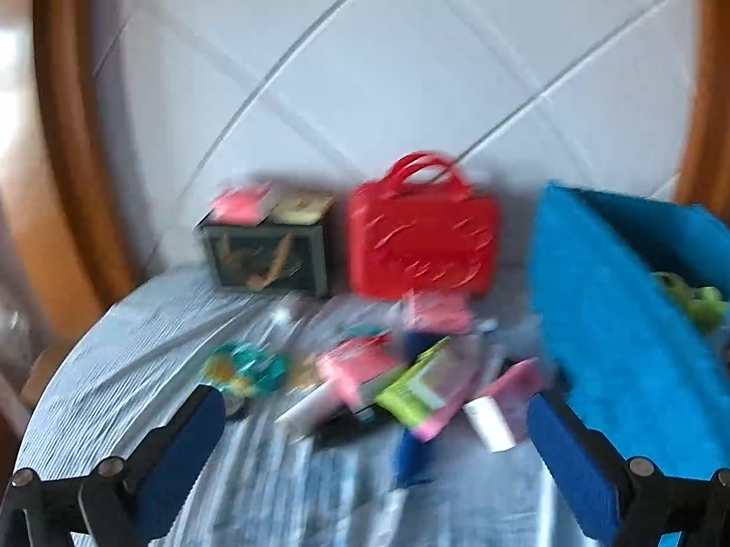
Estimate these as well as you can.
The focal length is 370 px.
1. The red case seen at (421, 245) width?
about 0.302m
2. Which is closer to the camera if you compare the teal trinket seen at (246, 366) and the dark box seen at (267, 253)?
the teal trinket
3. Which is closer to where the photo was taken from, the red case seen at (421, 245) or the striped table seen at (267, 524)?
the striped table
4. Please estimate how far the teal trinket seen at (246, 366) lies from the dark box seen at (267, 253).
about 0.246m
